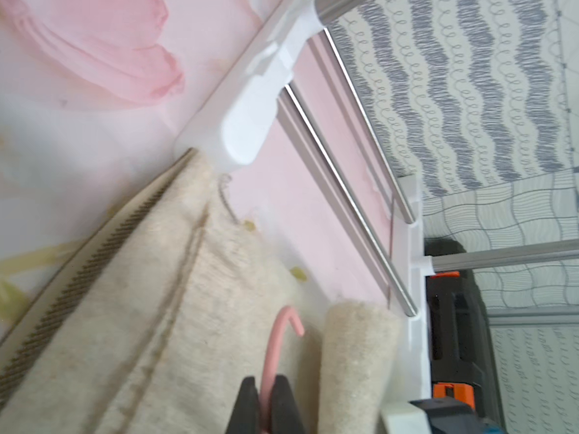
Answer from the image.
<question>What depth does the camera see the surface at column 309, row 245 at (centimetres)? Roughly is fine.</question>
<answer>33</answer>
<question>how far apart the surface at column 43, row 198 and the surface at column 309, row 245
[centimetres] Roughly is fine.</question>
<answer>23</answer>
<question>Depth of the surface at column 446, row 431 from the viewer (centimetres)? Roughly is fine.</question>
<answer>17</answer>
<question>If you measured from the camera, how much farther would the surface at column 333, row 333 be than the surface at column 43, row 198 (centimetres)? Roughly is fine.</question>
<answer>8</answer>
<question>Estimate, in the real 3D scene, the distance from the surface at column 61, row 372 to the surface at column 95, row 181. [centimetres] Roughly is fine.</question>
<answer>8</answer>
<question>distance from camera to the surface at column 95, row 181 (centimetres)? Roughly is fine.</question>
<answer>16</answer>
<question>How much distance separates the camera from the surface at column 313, row 194 (centimetres)? Roughly is fine.</question>
<answer>36</answer>
<question>i need the depth for the surface at column 61, row 372
[centimetres] Roughly is fine.</question>
<answer>11</answer>
